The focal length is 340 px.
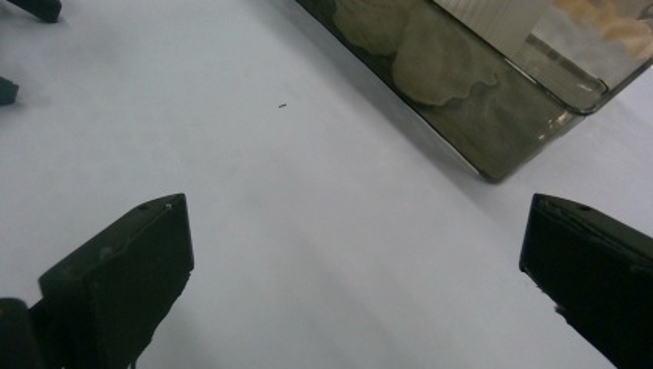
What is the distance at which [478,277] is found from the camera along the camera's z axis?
0.628 ft

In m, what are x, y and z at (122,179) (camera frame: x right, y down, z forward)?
(-0.125, -0.003, 0.205)

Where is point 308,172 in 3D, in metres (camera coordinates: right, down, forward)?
(-0.011, -0.007, 0.215)

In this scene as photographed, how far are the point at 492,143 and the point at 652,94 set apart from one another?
7.14 inches

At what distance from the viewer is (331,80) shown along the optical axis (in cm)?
25.1

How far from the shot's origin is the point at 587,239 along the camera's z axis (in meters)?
0.069

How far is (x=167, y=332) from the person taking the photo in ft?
0.553

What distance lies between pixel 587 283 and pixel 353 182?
0.151 m

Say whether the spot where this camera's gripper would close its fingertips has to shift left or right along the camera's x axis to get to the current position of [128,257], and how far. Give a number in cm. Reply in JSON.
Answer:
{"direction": "left", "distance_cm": 4.7}

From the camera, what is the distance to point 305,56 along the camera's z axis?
26.1 centimetres

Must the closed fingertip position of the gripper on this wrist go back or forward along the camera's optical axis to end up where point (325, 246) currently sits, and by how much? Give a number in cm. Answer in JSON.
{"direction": "forward", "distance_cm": 8.2}

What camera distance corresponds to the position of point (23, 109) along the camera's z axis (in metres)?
0.223

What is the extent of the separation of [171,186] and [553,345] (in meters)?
0.234

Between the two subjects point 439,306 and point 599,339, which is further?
point 439,306

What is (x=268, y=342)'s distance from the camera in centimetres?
17.0

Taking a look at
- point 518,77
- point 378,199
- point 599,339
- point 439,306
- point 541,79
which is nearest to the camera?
point 599,339

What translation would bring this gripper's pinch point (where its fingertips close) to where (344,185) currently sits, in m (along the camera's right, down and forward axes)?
(0.003, -0.006, 0.100)

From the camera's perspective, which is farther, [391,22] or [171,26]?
[171,26]

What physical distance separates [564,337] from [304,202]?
162mm

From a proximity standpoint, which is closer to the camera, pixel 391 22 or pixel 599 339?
pixel 599 339

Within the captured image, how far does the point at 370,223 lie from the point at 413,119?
8.7 cm

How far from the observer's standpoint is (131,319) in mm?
65

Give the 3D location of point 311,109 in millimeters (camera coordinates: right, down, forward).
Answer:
(-10, -53, 238)

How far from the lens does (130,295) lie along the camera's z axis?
6.4 cm

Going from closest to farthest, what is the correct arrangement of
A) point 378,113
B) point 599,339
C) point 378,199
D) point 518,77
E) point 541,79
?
point 599,339, point 518,77, point 378,199, point 378,113, point 541,79

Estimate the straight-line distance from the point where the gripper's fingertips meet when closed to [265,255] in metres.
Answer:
0.095

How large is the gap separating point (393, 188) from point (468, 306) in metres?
0.080
